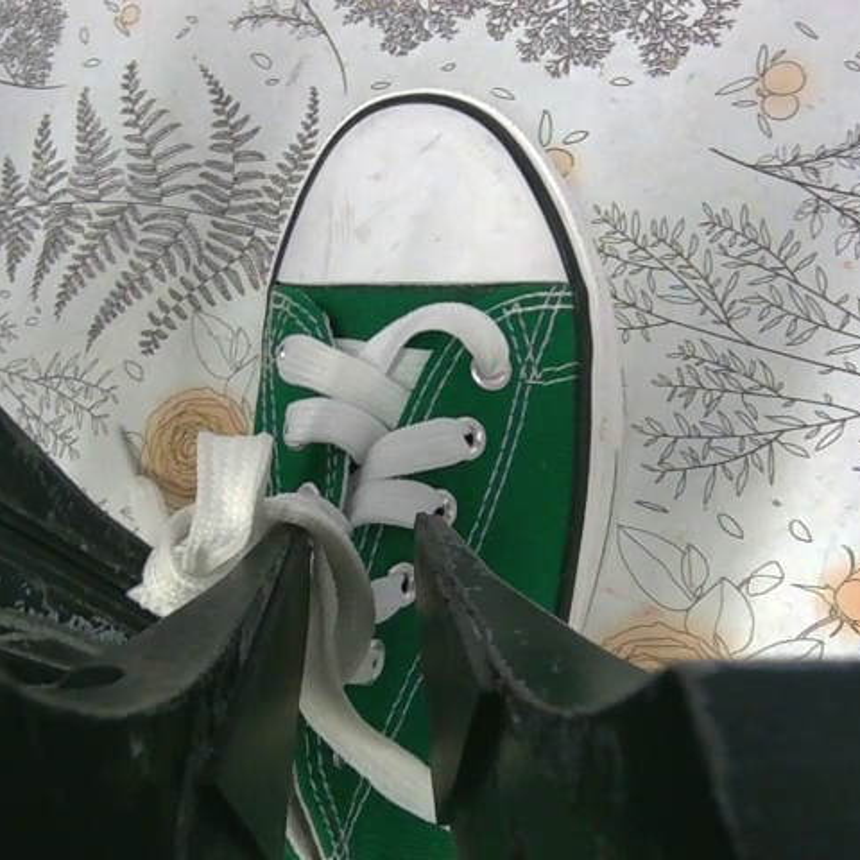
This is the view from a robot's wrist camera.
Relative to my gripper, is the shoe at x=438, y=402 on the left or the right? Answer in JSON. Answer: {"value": "right"}
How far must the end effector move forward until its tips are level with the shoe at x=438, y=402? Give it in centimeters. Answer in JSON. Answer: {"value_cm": 3.6}
